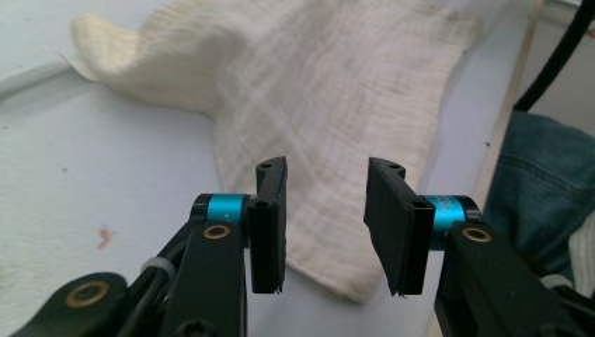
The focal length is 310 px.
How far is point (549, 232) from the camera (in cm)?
26.6
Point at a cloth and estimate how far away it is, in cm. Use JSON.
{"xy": [253, 73], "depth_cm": 16.9}
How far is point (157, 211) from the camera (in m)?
0.158
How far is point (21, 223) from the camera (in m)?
0.151
